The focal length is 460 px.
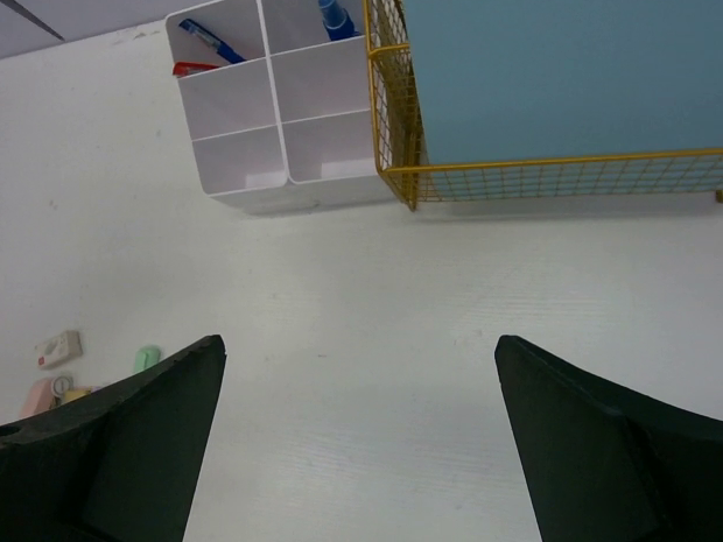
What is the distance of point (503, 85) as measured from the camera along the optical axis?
0.291 meters

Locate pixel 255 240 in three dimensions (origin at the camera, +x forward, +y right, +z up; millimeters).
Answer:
(493, -113, 32)

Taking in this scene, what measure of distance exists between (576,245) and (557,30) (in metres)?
0.190

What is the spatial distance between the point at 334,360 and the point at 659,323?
28.0 centimetres

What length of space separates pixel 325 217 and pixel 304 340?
127mm

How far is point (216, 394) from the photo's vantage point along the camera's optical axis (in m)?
0.142

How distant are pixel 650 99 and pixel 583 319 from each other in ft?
0.591

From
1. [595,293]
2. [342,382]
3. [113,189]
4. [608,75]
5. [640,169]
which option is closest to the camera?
[608,75]

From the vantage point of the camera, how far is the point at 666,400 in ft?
1.146

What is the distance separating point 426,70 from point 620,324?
0.252 m

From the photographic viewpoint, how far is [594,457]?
0.087 m

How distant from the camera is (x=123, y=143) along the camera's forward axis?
58.1 cm

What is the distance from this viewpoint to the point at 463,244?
1.380ft

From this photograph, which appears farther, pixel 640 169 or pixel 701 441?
pixel 640 169

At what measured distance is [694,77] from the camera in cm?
25.2

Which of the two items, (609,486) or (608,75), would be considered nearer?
(609,486)

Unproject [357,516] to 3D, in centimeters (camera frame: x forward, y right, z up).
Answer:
(41.1, -0.4, -22.4)

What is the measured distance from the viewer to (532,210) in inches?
15.98

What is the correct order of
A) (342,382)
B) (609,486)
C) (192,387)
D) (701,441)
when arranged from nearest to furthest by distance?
(701,441)
(609,486)
(192,387)
(342,382)

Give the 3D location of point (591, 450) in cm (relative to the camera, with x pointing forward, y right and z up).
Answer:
(8.8, 4.5, -3.5)

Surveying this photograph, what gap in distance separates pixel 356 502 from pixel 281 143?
329mm

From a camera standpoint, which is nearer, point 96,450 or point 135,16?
point 96,450

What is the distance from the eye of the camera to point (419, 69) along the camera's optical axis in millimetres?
303
